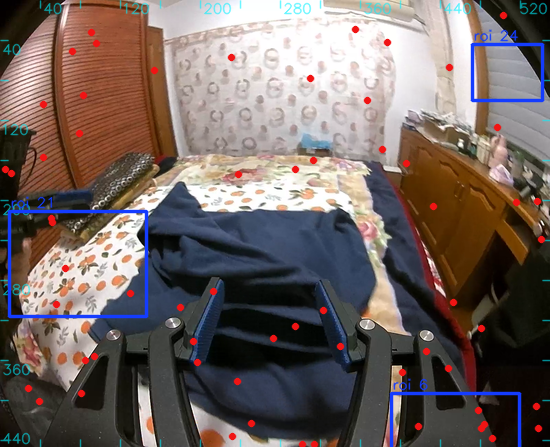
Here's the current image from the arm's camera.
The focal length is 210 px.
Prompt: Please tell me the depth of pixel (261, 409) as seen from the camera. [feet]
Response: 0.4 feet

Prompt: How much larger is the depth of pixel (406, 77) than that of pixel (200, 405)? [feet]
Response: 4.0 feet

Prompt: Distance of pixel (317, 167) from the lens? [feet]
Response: 4.2 feet

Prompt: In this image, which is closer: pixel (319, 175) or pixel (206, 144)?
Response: pixel (319, 175)

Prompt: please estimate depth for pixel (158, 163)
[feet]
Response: 4.2 feet

